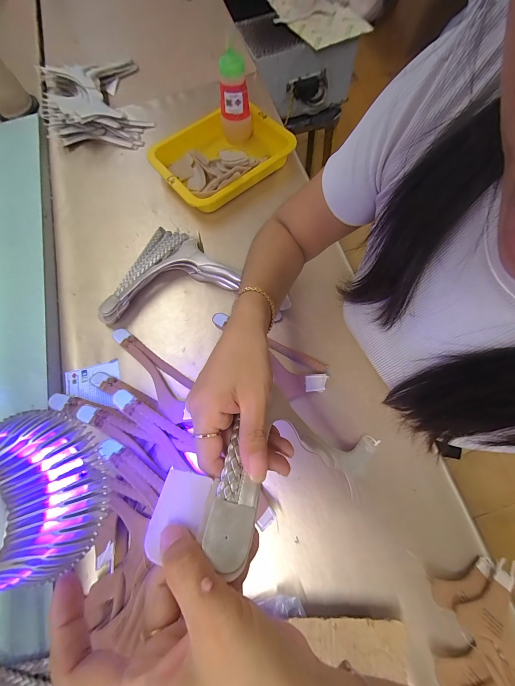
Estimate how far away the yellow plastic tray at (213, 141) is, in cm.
55.4
